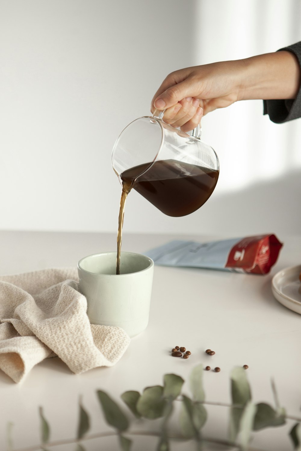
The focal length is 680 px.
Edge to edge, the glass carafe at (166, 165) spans 0.120 m.
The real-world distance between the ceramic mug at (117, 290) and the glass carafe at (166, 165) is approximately 0.143 m.
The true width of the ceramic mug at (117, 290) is 0.094 m.
